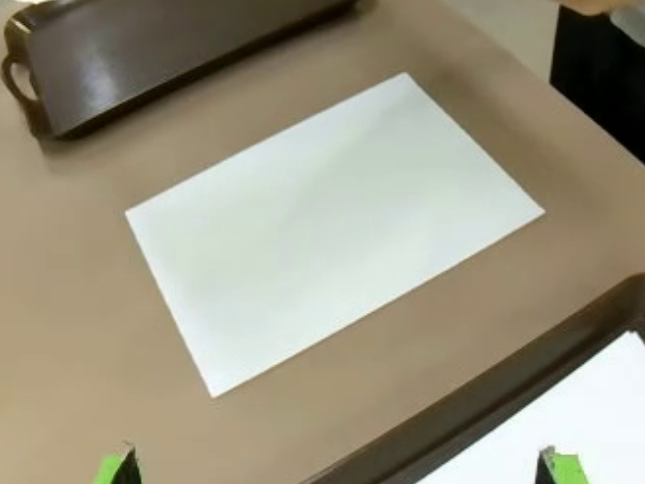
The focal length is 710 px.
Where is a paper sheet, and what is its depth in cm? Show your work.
Pixel: (369, 198)
Opposite edges: (168, 305), (473, 143)
Span in pixels = √((473 − 168)² + (305 − 143)²) = 345 px
Physical span ≈ 29.1 cm
Distance = focal length × physical span / span in pixels = 710 × 29.1 / 345 = 59.9 cm
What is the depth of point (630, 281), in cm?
47.0
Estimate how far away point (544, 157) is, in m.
0.58
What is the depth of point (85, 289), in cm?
57.2
